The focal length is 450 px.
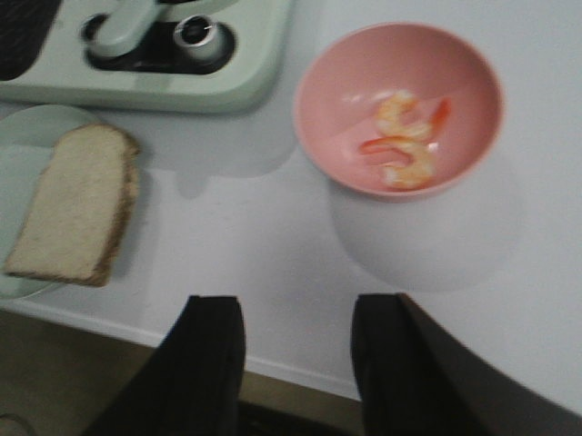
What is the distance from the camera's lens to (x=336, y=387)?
0.968 feet

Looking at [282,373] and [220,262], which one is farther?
[220,262]

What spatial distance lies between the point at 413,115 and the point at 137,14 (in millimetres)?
213

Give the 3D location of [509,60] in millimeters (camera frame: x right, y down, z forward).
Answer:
(172, -114, 350)

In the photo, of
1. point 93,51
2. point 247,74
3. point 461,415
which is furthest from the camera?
point 93,51

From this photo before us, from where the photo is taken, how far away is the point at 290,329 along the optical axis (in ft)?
1.032

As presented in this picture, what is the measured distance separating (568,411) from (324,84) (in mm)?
284

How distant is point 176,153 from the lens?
0.393 meters

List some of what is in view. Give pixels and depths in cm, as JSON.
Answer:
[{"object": "shrimp", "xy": [405, 140], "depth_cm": 33.0}]

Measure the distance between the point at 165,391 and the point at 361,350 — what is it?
0.144 ft

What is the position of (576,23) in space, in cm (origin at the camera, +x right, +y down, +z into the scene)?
(22.3, -14.3, 35.0)

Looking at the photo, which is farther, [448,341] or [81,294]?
[81,294]

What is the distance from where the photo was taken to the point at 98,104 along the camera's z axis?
0.390 metres

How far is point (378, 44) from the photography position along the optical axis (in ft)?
1.066

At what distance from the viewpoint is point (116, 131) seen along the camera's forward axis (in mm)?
365

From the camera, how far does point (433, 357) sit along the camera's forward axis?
8.7 cm

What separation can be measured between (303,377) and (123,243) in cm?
18.4

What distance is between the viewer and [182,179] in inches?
15.05
